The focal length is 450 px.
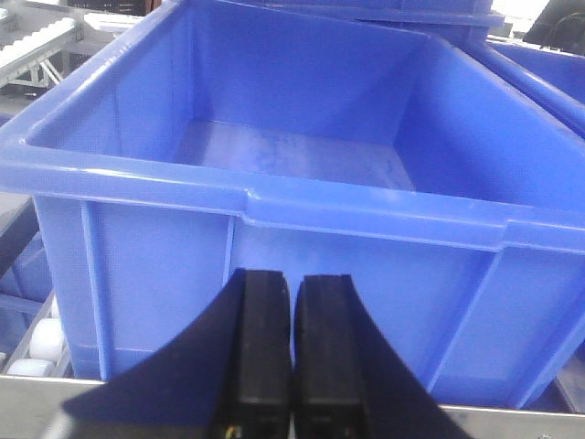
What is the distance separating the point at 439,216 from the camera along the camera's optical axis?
0.702 feet

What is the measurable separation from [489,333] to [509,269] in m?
0.055

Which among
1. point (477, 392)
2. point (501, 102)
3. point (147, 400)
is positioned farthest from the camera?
point (501, 102)

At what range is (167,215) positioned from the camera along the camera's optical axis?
225 mm

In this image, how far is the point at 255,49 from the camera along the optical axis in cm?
60.4

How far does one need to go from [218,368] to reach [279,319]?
0.079ft

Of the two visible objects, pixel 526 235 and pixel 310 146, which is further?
pixel 310 146

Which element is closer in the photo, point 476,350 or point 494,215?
point 494,215

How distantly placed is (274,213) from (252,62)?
44.9cm

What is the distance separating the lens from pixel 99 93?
29.3cm

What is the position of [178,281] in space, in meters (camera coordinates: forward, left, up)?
(0.254, 0.057, -0.046)

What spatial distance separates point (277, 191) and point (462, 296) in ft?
0.423

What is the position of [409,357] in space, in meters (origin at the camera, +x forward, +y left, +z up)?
(0.288, -0.081, -0.100)

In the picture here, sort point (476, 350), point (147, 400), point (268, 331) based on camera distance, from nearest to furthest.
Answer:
1. point (147, 400)
2. point (268, 331)
3. point (476, 350)

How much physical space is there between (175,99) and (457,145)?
32.9cm

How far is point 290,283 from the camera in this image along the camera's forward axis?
0.248 m

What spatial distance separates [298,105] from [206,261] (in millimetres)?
459

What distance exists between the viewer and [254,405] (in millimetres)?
74

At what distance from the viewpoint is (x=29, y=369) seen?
319 millimetres

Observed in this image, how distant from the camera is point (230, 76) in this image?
2.041ft

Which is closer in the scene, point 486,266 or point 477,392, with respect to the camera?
point 486,266

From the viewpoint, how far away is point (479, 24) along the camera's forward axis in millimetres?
609

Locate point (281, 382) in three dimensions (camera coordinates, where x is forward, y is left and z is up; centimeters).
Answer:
(7.9, 0.0, -3.2)
